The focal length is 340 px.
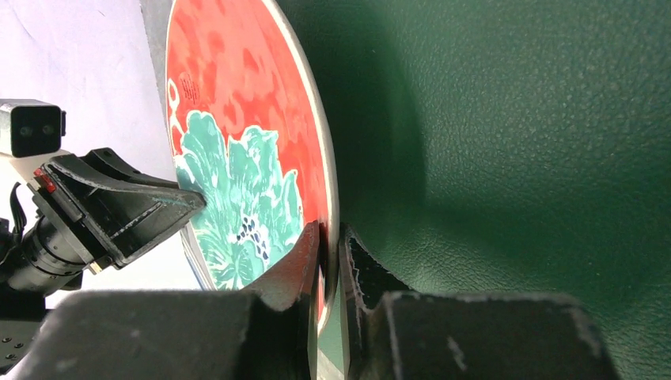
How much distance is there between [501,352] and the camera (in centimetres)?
3.0

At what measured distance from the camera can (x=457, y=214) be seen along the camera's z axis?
4.76 inches

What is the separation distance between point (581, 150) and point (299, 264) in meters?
0.078

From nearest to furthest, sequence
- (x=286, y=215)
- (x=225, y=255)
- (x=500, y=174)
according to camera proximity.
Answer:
(x=500, y=174) → (x=286, y=215) → (x=225, y=255)

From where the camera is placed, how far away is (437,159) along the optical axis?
0.398ft

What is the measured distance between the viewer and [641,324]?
0.083 m

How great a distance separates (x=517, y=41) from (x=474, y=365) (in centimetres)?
8.9

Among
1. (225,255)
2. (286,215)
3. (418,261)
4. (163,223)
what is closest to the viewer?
(418,261)

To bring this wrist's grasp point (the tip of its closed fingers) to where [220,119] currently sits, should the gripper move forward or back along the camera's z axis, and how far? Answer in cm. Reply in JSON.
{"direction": "forward", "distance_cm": 7.5}

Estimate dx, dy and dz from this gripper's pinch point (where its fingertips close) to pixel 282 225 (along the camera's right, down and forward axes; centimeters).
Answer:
(-2.6, 0.2, 3.7)

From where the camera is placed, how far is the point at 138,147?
0.631 meters

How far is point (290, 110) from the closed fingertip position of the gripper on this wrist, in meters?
0.056

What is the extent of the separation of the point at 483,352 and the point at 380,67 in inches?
4.70

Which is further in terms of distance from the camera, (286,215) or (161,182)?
(161,182)

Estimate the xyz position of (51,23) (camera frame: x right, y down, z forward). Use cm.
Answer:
(-40.9, -24.3, 49.1)

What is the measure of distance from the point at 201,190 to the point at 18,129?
0.497 feet

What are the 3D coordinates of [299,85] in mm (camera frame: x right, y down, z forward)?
(-14, -43, 139)

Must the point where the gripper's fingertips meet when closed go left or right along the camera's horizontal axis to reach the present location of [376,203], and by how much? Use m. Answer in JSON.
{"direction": "right", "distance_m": 0.021}

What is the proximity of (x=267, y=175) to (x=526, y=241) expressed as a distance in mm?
133

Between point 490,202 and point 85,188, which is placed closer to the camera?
point 490,202

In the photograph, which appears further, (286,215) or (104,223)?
(104,223)

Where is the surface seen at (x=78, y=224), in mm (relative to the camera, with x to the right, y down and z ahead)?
(-203, 26, 269)

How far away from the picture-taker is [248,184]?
8.40 inches

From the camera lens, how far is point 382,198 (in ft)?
0.500

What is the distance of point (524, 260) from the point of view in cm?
10.4

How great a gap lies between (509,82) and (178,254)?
83.4 centimetres

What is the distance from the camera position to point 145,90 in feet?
1.954
